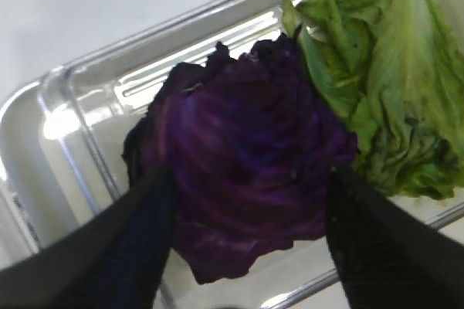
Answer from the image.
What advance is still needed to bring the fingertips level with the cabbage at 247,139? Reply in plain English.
1.9 inches forward.
